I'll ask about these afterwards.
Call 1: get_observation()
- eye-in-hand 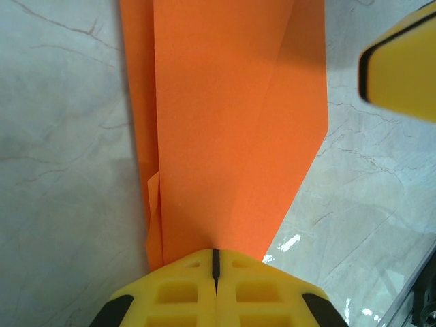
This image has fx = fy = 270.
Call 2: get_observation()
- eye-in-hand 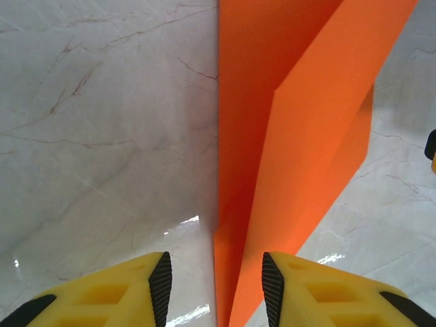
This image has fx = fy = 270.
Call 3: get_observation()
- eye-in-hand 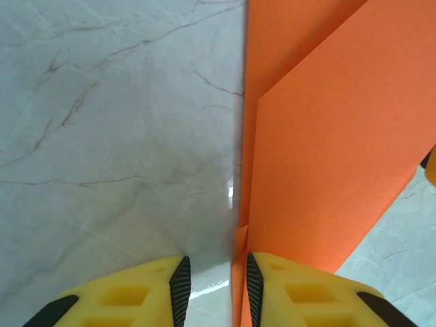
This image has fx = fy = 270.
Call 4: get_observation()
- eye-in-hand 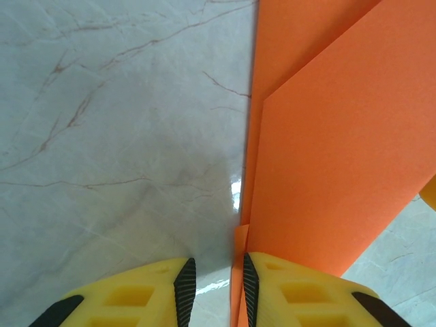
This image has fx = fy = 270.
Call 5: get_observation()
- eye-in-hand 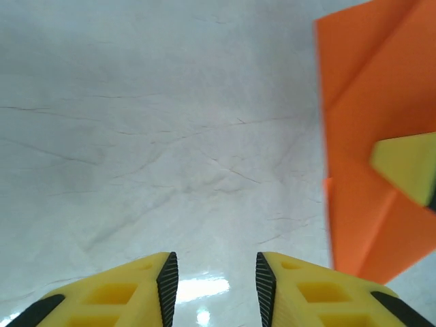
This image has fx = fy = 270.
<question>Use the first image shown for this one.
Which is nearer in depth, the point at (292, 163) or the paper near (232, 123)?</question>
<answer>the paper near (232, 123)</answer>
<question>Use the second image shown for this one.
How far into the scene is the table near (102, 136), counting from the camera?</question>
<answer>3.5 in</answer>
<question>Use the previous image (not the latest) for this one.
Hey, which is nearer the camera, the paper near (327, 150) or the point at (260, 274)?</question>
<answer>the point at (260, 274)</answer>
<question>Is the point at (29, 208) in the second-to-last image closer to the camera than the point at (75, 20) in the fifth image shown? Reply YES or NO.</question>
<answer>YES</answer>
